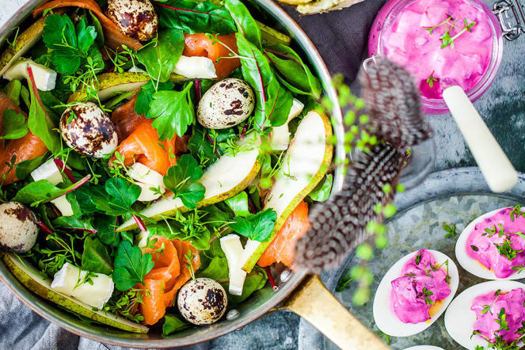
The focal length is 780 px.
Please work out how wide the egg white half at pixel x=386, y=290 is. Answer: 4.4 cm
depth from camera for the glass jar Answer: 46.7 cm
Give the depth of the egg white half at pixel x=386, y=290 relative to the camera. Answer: 49.4 cm
